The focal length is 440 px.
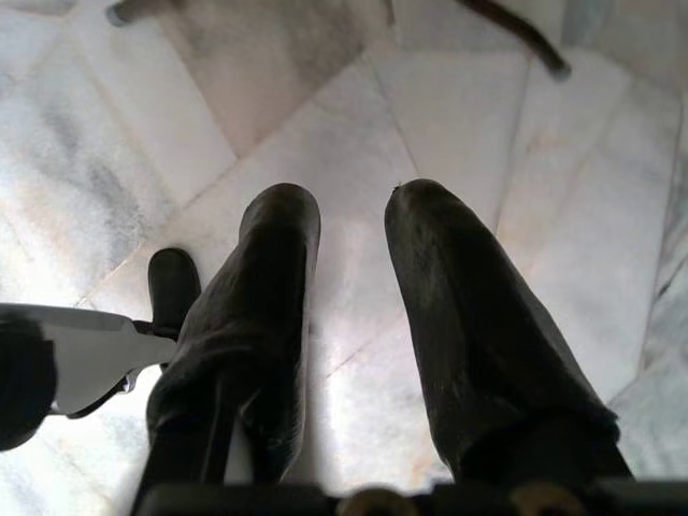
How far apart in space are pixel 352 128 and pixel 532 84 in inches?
9.95

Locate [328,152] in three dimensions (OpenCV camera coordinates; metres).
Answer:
(-0.017, -0.128, 0.551)

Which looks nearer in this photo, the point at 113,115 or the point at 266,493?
the point at 266,493

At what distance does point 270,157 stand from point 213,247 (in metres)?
0.141

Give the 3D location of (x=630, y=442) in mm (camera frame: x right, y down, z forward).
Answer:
(418, 277, 603)

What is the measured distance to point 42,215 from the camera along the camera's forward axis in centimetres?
56.0

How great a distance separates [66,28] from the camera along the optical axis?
0.537m

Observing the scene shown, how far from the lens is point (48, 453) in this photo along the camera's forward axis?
22.69 inches

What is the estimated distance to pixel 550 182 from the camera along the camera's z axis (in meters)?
0.577

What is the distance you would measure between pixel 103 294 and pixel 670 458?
82.2 centimetres

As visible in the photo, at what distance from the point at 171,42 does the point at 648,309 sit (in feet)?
2.422

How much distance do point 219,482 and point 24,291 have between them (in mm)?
644

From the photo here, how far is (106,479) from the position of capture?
57.9cm

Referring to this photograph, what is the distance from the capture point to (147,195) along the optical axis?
55.8cm

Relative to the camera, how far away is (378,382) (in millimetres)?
579

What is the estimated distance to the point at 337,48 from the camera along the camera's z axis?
545 mm

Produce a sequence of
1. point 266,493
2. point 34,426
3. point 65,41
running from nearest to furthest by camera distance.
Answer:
point 266,493
point 34,426
point 65,41

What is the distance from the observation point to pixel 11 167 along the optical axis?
1.822ft

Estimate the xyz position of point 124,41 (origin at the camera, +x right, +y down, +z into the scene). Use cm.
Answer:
(-27.7, -26.8, 53.9)

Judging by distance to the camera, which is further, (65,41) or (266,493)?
(65,41)

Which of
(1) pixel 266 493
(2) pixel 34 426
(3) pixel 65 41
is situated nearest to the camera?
(1) pixel 266 493

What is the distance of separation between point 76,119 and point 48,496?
51.3 cm

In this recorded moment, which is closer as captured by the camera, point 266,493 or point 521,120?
point 266,493
